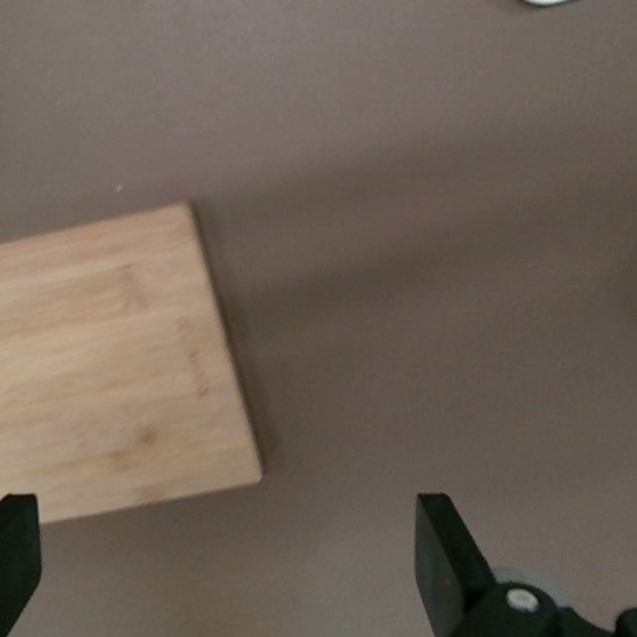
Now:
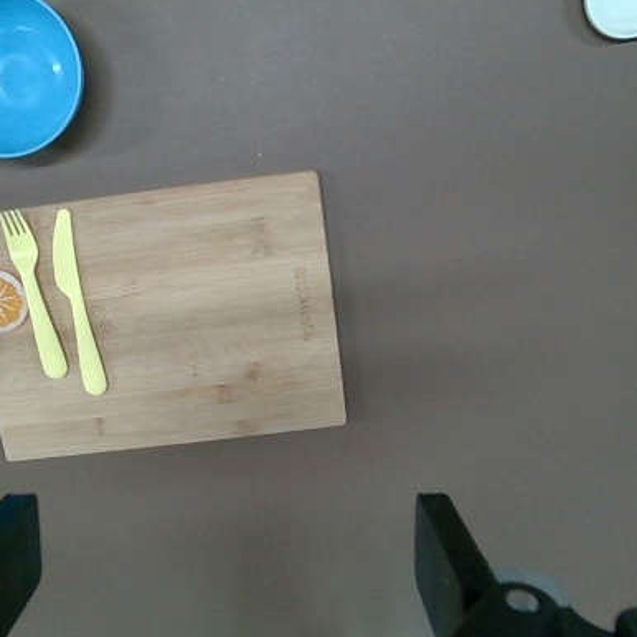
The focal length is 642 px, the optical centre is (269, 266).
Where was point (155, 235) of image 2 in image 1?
[8, 296]
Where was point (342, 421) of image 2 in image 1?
[256, 477]
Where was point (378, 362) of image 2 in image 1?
[292, 409]
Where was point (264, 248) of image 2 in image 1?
[138, 299]
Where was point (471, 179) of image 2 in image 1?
[378, 192]
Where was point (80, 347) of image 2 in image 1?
out of view
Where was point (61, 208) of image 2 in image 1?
out of view
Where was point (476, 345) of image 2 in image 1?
[403, 381]
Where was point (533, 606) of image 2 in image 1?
on the gripper
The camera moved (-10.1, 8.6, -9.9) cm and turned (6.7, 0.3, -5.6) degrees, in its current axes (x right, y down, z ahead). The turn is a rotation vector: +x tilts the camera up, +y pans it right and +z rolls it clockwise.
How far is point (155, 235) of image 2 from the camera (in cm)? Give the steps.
In image 1: (8, 296)
Lens distortion: small
With the camera's turn undone = (8, 296) rotated by (-6.7, -0.3, 5.6) degrees = (-4, 346)
Shift in x = -4 - 155 = -159 px
Pixels from centre = -4 - 269 = -273 px
Depth = (focal length * move right - pixels from centre * move ahead) / shift = (642 * (-10.1) - (-273) * (-9.9)) / (-159) = (-6484.2 - 2702.7) / (-159) = -9186.9 / (-159) = 57.8 cm
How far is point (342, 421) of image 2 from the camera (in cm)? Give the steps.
In image 1: (256, 477)
Lens distortion: small
With the camera's turn undone = (256, 477) rotated by (-6.7, -0.3, 5.6) degrees = (227, 561)
Shift in y = 561 - 421 = 140 px
Pixels from centre = 561 - 266 = 295 px
Depth = (focal length * move down - pixels from centre * move ahead) / shift = (642 * 8.6 - 295 * (-9.9)) / 140 = (5521.2 - (-2920.5)) / 140 = 8441.7 / 140 = 60.3 cm
